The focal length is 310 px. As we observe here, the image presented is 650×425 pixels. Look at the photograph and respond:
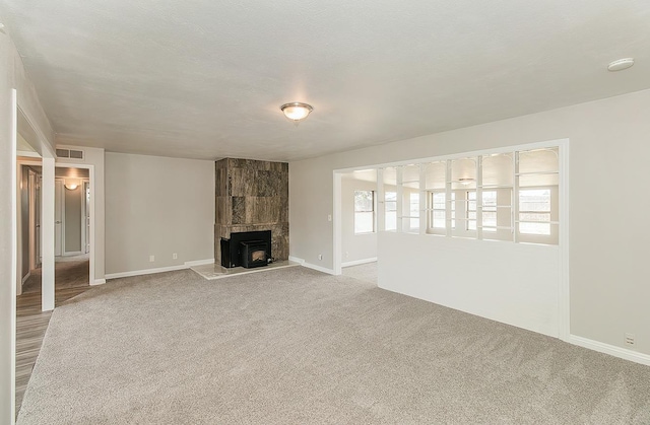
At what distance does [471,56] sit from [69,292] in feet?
21.7

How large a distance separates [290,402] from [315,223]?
485cm

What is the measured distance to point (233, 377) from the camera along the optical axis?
2.67 m

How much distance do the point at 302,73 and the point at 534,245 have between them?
129 inches

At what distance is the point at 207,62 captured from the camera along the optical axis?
228cm

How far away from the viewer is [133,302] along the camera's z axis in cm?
466

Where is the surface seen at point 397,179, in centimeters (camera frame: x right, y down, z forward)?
(123, -57, 524)

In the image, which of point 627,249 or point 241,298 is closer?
point 627,249

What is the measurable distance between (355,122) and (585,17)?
2416mm

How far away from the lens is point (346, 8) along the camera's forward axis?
1642 millimetres

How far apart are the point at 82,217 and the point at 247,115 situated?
28.3 feet

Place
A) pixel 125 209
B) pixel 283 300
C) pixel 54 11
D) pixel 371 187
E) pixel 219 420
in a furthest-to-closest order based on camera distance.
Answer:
pixel 371 187 > pixel 125 209 > pixel 283 300 > pixel 219 420 > pixel 54 11

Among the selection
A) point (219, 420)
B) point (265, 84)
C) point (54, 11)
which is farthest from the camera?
point (265, 84)

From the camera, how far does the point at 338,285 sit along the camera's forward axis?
5672 mm

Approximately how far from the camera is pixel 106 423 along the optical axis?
211 centimetres

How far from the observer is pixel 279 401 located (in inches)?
92.3

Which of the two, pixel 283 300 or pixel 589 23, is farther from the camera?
pixel 283 300

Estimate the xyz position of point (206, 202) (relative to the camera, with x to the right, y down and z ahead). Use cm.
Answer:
(-283, -24, 740)

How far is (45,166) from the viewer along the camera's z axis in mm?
4492

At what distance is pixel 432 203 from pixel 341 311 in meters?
5.66

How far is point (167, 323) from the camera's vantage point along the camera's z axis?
389cm

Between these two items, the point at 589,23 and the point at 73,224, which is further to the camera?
the point at 73,224

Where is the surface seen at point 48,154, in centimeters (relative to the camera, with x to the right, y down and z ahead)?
(-380, -79, 424)
